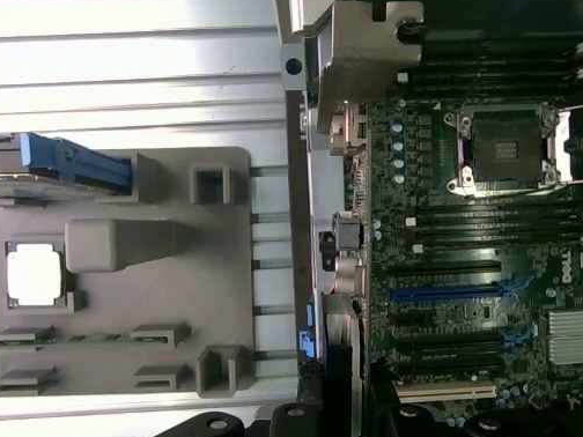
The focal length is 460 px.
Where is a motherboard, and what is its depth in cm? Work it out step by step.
Pixel: (508, 186)
Edges: (509, 45), (515, 405)
Size in pixels = √((515 − 509)² + (405 − 45)²) = 360 px
Real size ≈ 30.1 cm
Distance = focal length × real size / size in pixels = 460 × 30.1 / 360 = 38.5 cm
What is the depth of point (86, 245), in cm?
24.4
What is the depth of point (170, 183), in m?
0.384
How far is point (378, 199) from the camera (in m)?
0.375
